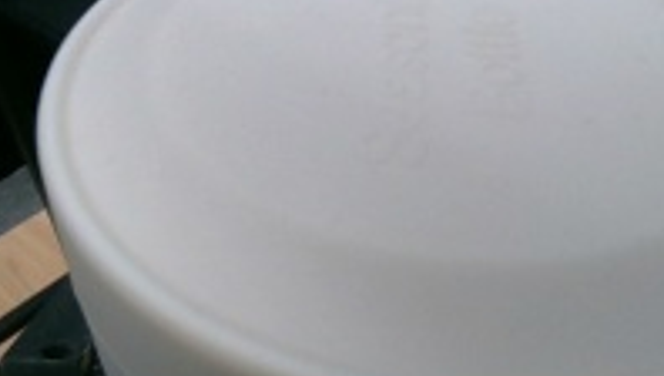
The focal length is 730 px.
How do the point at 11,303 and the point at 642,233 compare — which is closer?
the point at 642,233

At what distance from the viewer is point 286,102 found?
6.1cm

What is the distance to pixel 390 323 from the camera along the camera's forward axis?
0.158 ft

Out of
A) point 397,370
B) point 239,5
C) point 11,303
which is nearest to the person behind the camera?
point 397,370

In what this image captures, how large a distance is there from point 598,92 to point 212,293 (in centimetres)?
3.8

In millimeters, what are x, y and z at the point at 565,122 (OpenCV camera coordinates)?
(19, -5, 61)

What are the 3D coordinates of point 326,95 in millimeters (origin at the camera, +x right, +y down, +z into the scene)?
(0, -8, 62)

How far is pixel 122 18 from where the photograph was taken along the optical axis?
0.07m

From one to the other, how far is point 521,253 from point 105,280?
29 millimetres

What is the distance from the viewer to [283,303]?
0.160ft

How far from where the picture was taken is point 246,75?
0.206ft

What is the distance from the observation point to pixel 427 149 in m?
0.06

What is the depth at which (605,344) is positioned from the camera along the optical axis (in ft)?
0.16

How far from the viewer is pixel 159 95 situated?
6.1 cm

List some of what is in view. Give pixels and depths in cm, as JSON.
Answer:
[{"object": "round white lid", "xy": [454, 149], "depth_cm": 5.9}]

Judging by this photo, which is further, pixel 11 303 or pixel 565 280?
pixel 11 303

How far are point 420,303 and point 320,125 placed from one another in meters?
0.02
